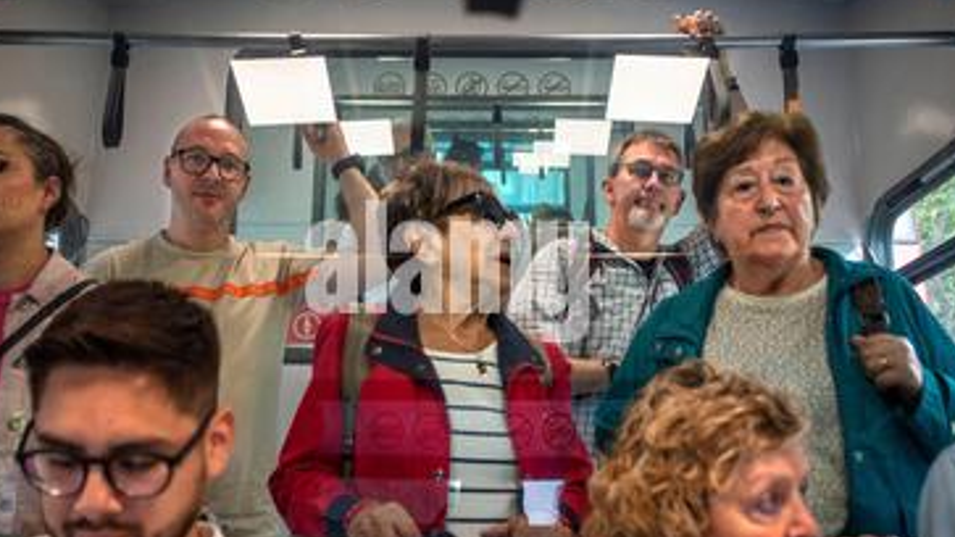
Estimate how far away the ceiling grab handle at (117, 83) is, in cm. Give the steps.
Endpoints: (120, 32), (111, 148)
Actual size ≈ 19.2 cm
Size in the image = √((120 - 111)² + (148 - 32)²) = 116 px
Focal length ≈ 920 px
Distance from the camera = focal length · actual size / size in the image = 920 · 19.2 / 116 = 152.3 cm
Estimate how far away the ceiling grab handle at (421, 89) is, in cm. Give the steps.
Endpoints: (423, 36), (417, 157)
Actual size ≈ 20.3 cm
Size in the image = √((423 - 417)² + (157 - 36)²) = 121 px
Distance from the camera = focal length · actual size / size in the image = 920 · 20.3 / 121 = 154.3 cm
